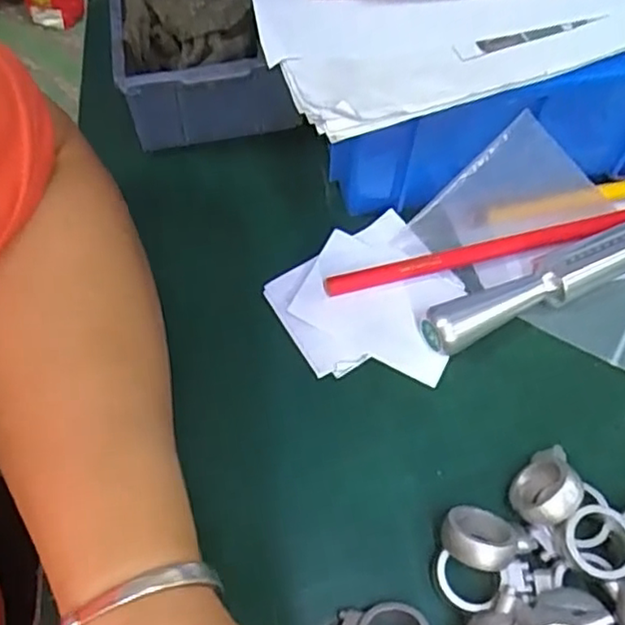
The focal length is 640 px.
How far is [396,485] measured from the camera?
0.263 m

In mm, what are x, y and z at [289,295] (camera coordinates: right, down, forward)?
(-11, -8, 301)

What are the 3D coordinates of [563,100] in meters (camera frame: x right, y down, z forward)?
(0.103, -0.088, 0.273)

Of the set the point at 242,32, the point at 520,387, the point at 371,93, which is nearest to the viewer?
the point at 371,93

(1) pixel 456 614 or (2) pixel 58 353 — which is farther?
(1) pixel 456 614

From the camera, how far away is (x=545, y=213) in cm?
32.5

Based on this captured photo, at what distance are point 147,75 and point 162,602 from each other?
0.760 ft

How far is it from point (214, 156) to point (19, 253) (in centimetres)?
15.0

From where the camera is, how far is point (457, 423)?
0.278m

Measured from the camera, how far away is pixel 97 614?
0.585 ft

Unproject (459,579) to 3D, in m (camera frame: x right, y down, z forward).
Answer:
(0.053, 0.098, 0.242)

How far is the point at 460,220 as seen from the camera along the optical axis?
0.316m

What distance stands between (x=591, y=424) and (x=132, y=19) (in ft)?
0.937

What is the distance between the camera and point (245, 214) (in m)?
0.329

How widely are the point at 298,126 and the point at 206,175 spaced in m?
0.058

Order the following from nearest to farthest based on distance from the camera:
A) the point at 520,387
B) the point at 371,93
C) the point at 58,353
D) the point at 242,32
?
the point at 58,353, the point at 371,93, the point at 520,387, the point at 242,32

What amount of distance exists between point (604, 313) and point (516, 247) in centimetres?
4.9

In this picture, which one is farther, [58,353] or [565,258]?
[565,258]

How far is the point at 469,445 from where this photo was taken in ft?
0.898

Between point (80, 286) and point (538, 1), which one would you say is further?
point (538, 1)

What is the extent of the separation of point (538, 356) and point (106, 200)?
19.9 cm

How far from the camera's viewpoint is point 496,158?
11.51 inches

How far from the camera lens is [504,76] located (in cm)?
24.8
